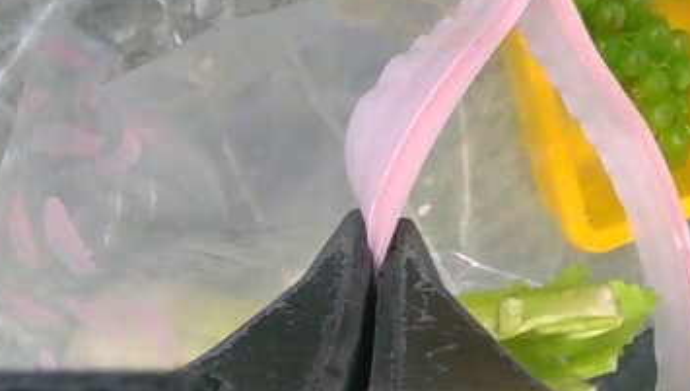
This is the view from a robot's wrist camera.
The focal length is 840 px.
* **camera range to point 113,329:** 429 mm
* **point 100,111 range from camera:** 428 mm
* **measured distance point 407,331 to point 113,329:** 361 mm
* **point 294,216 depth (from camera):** 455 mm
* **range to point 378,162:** 141 mm
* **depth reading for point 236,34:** 440 mm
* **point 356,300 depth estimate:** 104 mm
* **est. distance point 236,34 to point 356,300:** 355 mm
